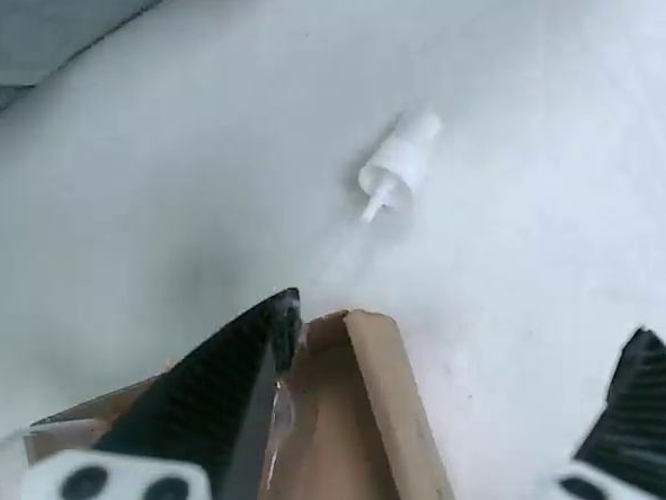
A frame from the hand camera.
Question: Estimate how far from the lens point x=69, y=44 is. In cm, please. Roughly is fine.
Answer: 28 centimetres

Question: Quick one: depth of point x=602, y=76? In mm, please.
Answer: 203 millimetres

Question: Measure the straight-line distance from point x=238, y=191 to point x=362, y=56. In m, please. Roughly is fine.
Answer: 0.09 metres

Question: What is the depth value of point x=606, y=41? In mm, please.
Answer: 205 millimetres

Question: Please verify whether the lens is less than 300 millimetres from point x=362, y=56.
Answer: Yes

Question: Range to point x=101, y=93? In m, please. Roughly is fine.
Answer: 0.31 metres

